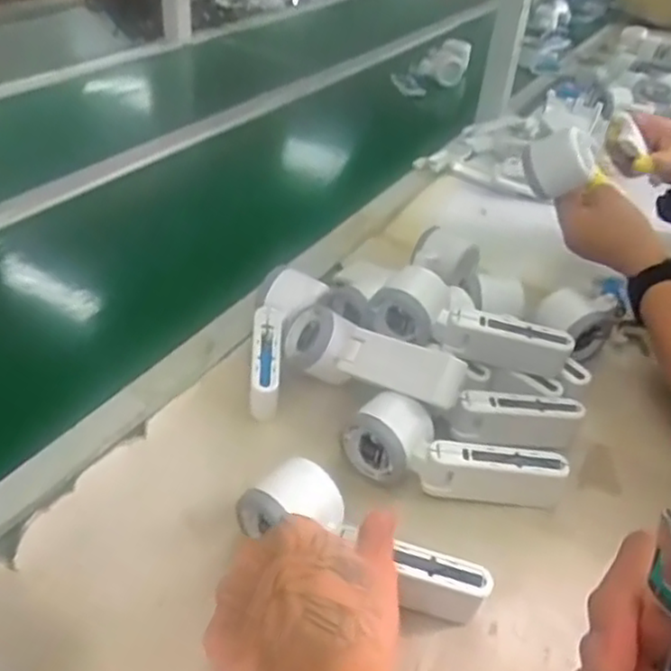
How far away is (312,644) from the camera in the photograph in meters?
0.321

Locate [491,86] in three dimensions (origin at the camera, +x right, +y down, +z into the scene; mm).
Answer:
(279, -445, 1245)

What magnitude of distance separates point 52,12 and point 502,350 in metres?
1.629

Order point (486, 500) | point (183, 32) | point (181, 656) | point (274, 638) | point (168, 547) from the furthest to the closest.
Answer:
point (183, 32)
point (486, 500)
point (168, 547)
point (181, 656)
point (274, 638)

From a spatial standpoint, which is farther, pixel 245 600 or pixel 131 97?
pixel 131 97

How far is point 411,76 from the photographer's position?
4.284 feet

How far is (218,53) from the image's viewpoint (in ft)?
4.762

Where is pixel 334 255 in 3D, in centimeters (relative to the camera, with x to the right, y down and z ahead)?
(-0.2, -9.5, 82.7)

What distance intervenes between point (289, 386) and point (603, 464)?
0.265 meters

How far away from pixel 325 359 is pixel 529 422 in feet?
0.563

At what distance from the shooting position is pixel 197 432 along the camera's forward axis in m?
0.555

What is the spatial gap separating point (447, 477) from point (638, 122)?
17.72 inches

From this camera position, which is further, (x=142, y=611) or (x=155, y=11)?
(x=155, y=11)

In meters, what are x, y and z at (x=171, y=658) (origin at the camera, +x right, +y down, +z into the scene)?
(-0.096, 0.190, 0.410)

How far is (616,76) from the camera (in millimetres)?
1269

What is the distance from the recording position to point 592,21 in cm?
190.4

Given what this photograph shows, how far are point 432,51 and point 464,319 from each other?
944mm

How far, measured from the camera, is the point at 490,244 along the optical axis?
32.79 inches

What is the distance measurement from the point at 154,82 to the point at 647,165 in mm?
1244

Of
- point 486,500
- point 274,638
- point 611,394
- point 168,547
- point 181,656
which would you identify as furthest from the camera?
point 611,394

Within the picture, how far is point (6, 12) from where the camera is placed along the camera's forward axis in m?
1.750

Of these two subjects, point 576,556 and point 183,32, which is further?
point 183,32

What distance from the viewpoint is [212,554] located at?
1.507 ft
